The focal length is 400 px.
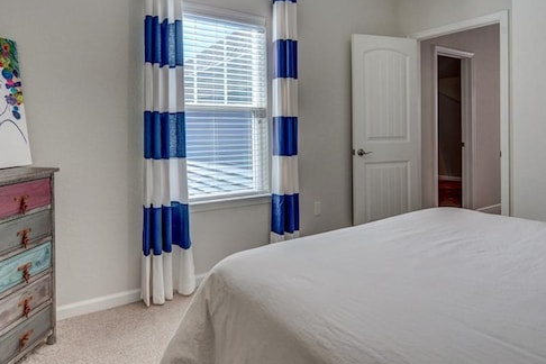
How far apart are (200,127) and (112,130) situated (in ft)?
2.19

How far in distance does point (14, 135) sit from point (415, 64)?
11.6 ft

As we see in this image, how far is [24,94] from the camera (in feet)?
7.40

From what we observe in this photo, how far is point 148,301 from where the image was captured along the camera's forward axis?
2.63 metres

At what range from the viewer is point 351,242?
1599mm

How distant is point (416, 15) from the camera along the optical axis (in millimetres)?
4101

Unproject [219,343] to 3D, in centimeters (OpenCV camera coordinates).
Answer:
(-17, 50, 123)

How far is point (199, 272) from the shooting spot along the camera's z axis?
3.02 metres

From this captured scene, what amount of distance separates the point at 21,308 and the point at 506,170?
3600 mm

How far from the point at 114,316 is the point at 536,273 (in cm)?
226

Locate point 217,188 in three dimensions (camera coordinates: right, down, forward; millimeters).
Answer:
(-441, 50, 3144)

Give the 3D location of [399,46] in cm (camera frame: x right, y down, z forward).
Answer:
(121, -130, 397)

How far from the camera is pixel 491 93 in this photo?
5481 millimetres

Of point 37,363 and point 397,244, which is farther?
point 37,363

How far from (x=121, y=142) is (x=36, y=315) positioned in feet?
3.85

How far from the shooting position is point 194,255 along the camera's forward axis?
2997mm

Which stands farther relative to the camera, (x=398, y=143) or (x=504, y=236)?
(x=398, y=143)

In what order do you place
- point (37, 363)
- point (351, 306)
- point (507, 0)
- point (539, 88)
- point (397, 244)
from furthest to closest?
1. point (507, 0)
2. point (539, 88)
3. point (37, 363)
4. point (397, 244)
5. point (351, 306)

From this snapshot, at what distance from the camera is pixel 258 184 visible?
3.40m

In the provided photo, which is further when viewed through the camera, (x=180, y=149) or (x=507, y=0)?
(x=507, y=0)

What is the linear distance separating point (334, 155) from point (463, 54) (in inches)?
98.7

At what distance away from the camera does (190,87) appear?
2.95 metres

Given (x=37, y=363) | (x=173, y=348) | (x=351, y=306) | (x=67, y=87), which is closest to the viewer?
(x=351, y=306)
